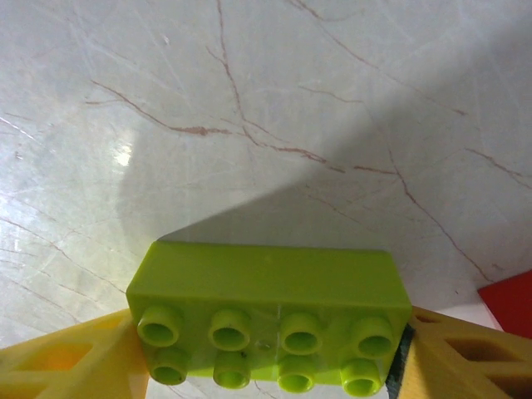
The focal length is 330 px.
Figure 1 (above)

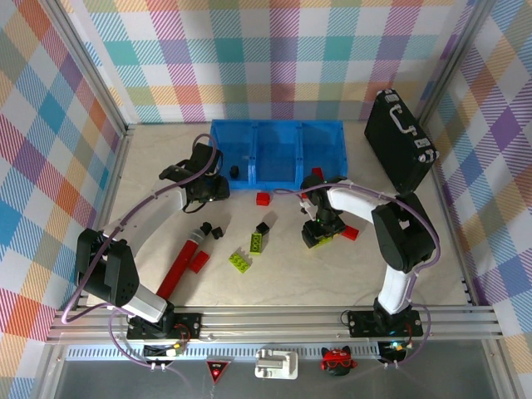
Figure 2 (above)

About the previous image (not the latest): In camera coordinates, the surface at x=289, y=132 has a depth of 7.0 centimeters.
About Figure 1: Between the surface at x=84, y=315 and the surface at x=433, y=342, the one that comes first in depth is the surface at x=433, y=342.
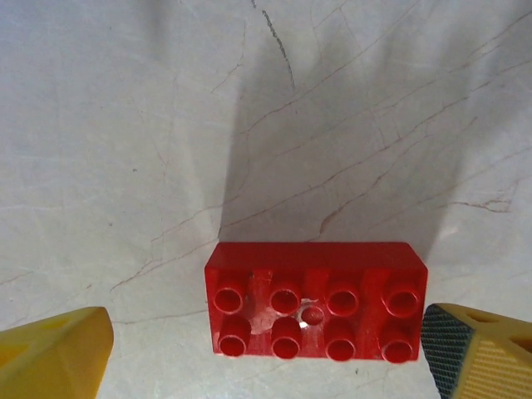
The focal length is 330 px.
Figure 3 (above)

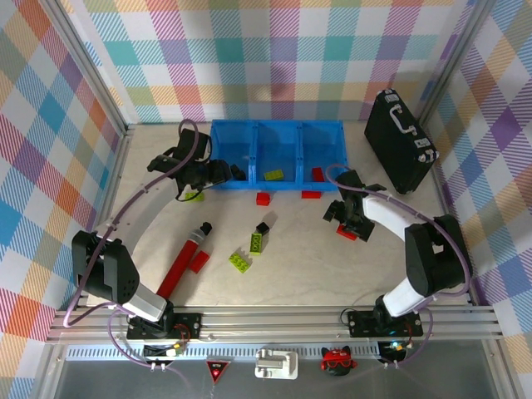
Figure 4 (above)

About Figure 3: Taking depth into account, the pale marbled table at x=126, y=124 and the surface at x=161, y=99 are 1.5 centimeters apart.
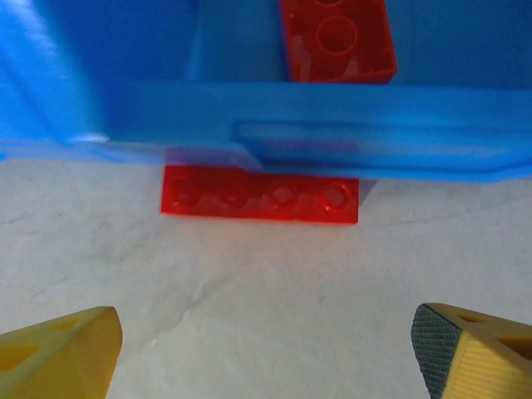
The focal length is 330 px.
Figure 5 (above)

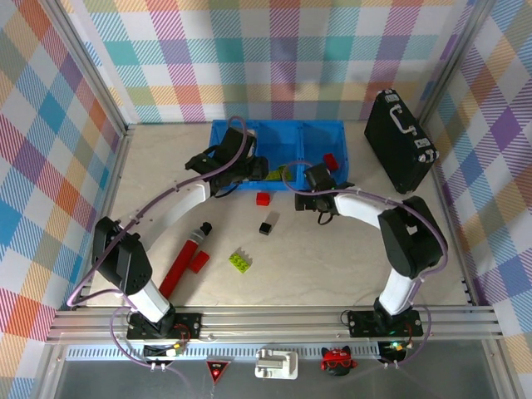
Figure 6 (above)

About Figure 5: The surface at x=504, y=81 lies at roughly 11.8 centimeters from the camera.
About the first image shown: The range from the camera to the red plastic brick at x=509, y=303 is 8.3 centimeters.
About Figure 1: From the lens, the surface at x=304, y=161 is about 7.4 centimeters away.
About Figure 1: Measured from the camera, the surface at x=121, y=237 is 8.9 centimeters away.
